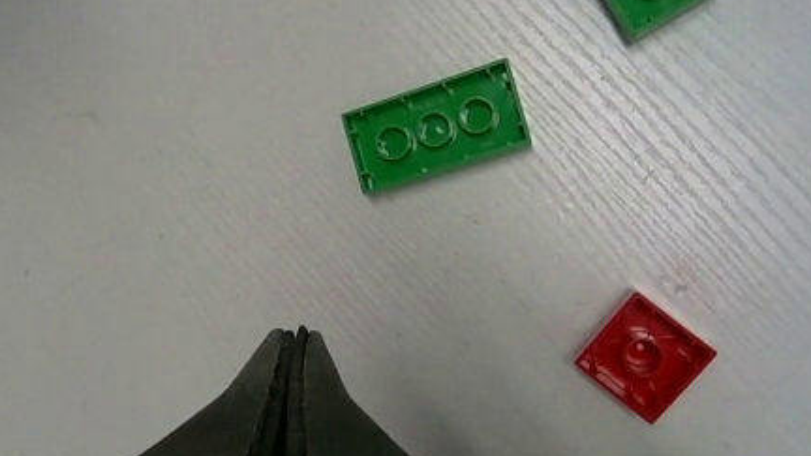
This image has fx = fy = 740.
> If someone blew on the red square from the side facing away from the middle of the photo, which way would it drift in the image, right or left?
left
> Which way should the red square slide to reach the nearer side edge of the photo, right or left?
right
